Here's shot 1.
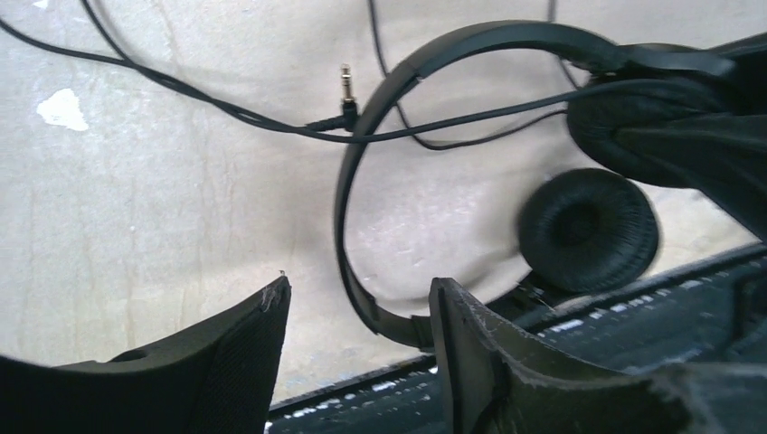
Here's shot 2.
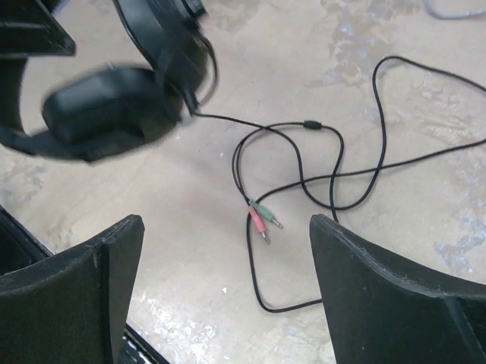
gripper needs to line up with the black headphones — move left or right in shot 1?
right
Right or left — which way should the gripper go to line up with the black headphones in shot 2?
left
